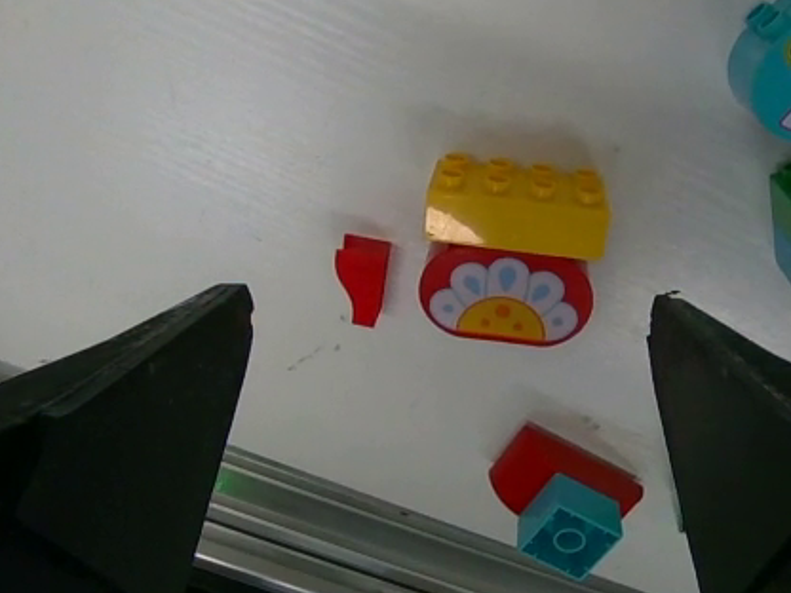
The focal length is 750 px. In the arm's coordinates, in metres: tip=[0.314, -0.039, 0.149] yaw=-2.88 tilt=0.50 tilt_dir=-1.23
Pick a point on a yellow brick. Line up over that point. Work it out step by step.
Yellow brick: pixel (495, 204)
Spot straight below the gripper: (477, 131)
Gap right in the image: about 0.008 m
Gap up in the image: about -0.018 m
Image right, in the arm's axes = (cos(yaw), sin(yaw)) = (cos(-2.88), sin(-2.88)) = (-0.966, -0.259)
Image up, in the arm's axes = (-sin(yaw), cos(yaw)) = (0.259, -0.966)
Move = gap right * image right + gap up * image up = 0.008 * (-0.966, -0.259) + (-0.018) * (0.259, -0.966) = (-0.012, 0.015) m
Goal = tip + move = (0.314, -0.039) + (-0.012, 0.015) = (0.302, -0.024) m
Distance to move = sqrt((-0.012)^2 + 0.015^2) = 0.019 m
Lined up to begin with (within 0.02 m)? 0.019 < 0.02, so yes
